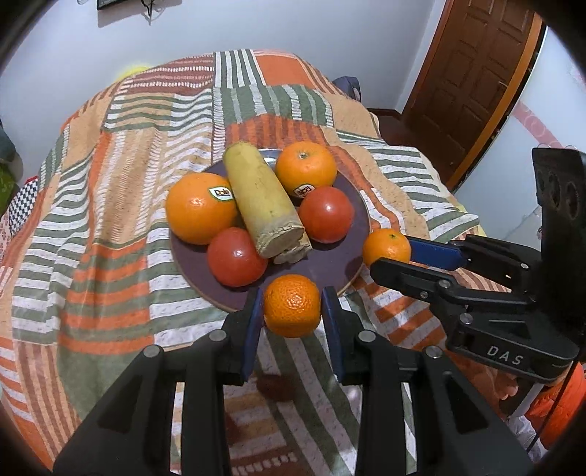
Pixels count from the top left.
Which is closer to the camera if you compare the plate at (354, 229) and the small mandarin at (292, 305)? small mandarin
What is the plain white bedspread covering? The bedspread is striped and multicoloured, covering a bed.
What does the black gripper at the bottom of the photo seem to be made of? Black plastic
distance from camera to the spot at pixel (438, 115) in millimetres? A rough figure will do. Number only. 1435
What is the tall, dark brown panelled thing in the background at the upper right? It is a door.
